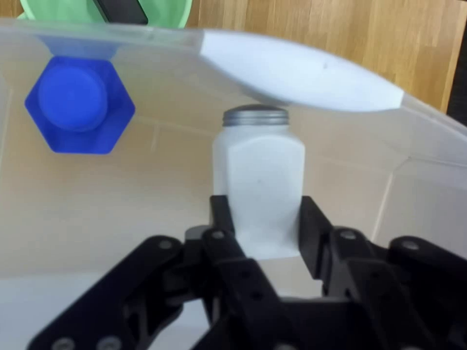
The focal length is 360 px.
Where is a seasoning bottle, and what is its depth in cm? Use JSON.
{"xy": [264, 180], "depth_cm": 15.2}
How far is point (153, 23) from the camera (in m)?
0.39
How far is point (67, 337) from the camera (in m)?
0.08
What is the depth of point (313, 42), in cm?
44.1
